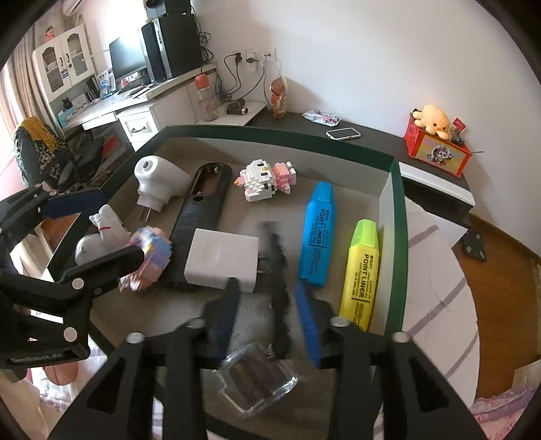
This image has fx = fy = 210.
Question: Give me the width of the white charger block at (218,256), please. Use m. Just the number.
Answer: 0.047

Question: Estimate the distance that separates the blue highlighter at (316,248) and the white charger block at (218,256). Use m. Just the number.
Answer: 0.071

